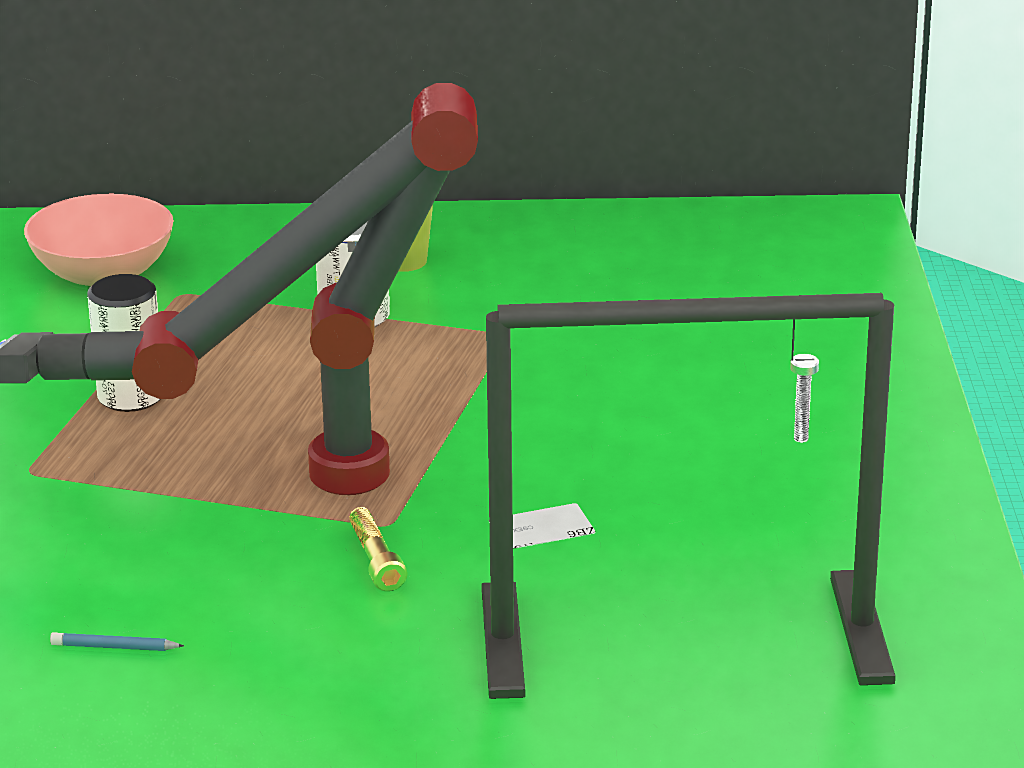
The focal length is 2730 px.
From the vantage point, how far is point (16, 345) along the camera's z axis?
2463 mm

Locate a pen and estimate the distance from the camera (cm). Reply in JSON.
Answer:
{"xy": [112, 641], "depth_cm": 231.1}

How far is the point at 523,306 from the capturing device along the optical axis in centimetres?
215.7

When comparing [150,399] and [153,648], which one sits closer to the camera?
[153,648]

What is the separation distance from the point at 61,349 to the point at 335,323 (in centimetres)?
24.7

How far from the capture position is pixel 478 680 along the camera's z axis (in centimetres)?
227.1

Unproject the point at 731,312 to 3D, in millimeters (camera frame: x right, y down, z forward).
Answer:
(174, -57, 2160)

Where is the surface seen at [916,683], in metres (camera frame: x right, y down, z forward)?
(0.335, 0.248, 2.260)

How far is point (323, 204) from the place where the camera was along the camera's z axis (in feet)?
7.858

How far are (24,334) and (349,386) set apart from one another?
0.996 ft

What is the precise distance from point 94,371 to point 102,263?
1.389 feet

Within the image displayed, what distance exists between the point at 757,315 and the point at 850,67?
940 mm

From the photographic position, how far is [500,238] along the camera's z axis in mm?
2999

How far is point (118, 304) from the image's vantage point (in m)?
2.610

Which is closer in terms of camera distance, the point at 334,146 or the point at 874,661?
the point at 874,661

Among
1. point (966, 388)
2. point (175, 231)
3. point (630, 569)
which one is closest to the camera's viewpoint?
point (630, 569)

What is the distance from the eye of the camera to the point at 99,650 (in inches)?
91.12

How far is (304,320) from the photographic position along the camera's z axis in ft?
9.297
